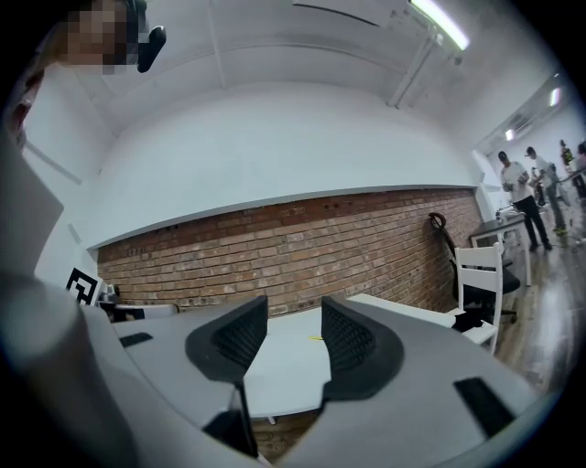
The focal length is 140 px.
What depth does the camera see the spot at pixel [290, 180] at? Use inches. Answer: 31.9 in
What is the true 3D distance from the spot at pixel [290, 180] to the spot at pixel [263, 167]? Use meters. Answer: 0.200 m
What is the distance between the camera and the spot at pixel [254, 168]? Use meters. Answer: 0.814 m
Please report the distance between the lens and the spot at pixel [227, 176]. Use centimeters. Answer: 78.5 cm
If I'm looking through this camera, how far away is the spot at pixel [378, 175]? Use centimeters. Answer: 89.3 cm
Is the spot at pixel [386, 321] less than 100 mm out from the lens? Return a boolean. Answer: true
